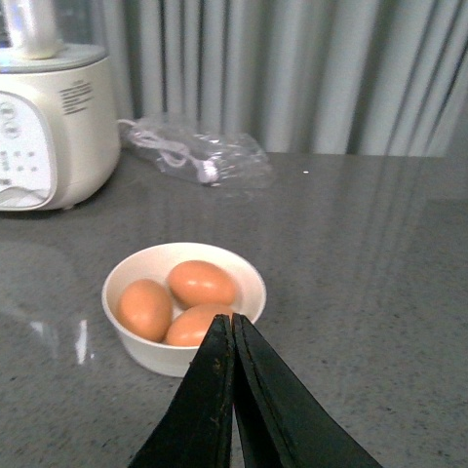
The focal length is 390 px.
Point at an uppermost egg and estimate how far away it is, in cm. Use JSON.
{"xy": [198, 282], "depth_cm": 30.9}
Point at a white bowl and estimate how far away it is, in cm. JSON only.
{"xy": [152, 263], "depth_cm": 32.9}
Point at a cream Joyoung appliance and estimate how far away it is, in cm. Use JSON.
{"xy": [14, 106], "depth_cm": 38.2}
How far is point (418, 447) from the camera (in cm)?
23.7
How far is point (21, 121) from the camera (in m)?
0.389
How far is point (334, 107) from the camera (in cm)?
64.6
